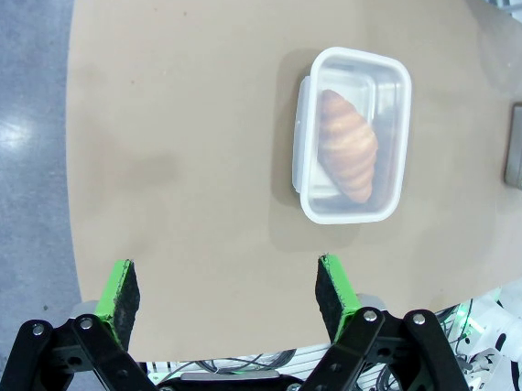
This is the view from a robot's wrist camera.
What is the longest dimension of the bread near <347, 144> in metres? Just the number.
0.12
